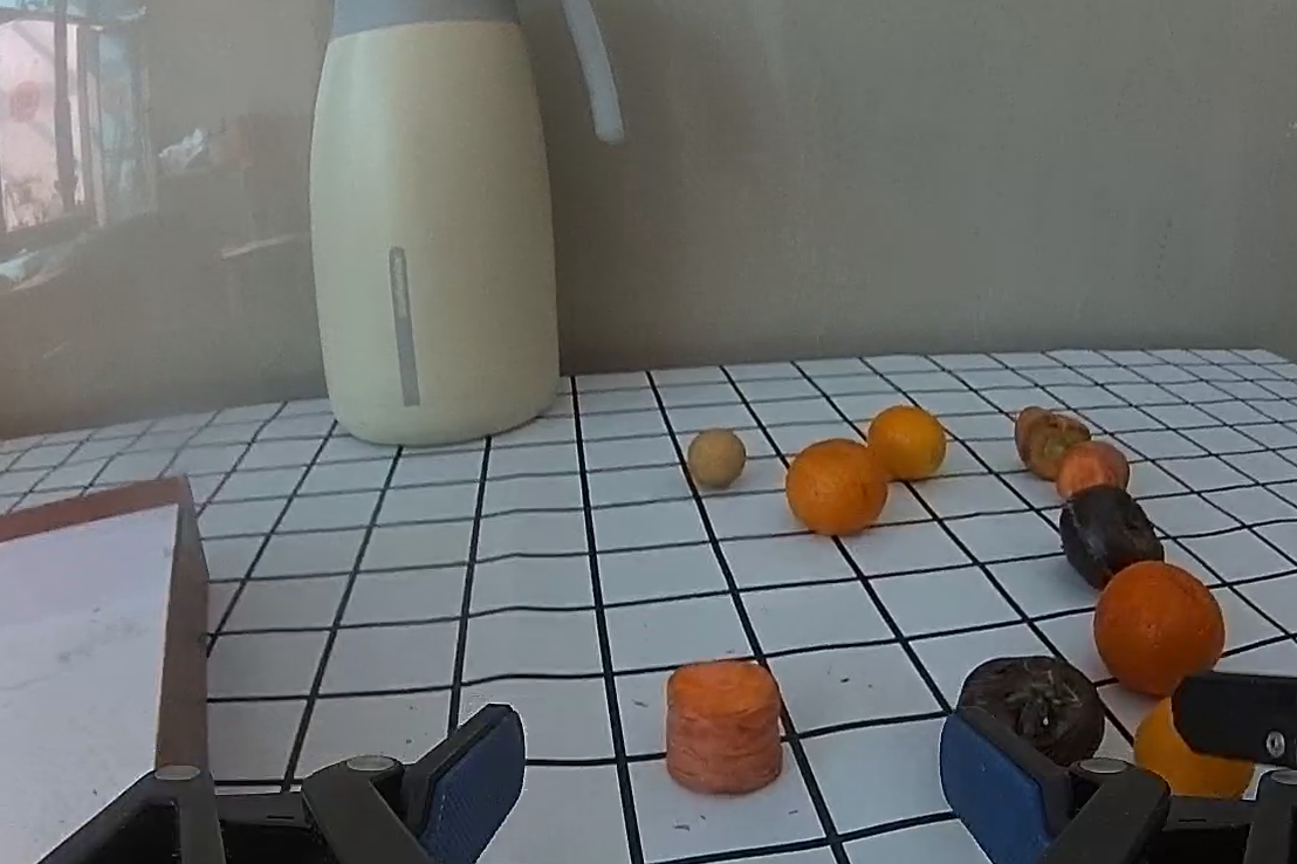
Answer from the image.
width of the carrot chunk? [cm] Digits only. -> 2.9
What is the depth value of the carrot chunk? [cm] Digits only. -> 20.8
